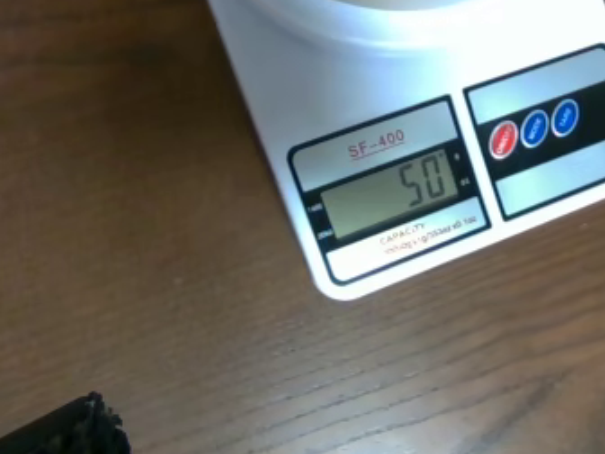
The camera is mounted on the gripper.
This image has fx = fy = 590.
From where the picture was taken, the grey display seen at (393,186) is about 0.222 meters away.
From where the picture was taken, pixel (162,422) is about 0.233 meters away.
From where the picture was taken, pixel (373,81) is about 0.220 meters away.
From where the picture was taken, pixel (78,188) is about 0.236 meters away.
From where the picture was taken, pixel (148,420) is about 0.233 meters away.
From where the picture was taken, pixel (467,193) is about 0.224 meters away.
